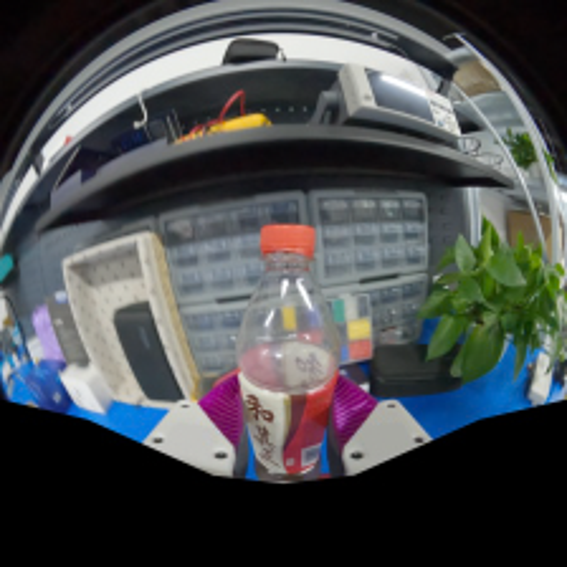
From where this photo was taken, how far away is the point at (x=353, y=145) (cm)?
Approximately 26.1 centimeters
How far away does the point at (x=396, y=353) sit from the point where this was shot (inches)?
Approximately 14.8 inches
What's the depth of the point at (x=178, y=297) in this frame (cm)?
Approximately 40.1 centimeters
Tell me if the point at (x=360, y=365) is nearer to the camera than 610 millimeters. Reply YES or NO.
YES
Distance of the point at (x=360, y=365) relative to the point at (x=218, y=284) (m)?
Approximately 0.344 meters
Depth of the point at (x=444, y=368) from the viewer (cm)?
Approximately 29.9 centimeters
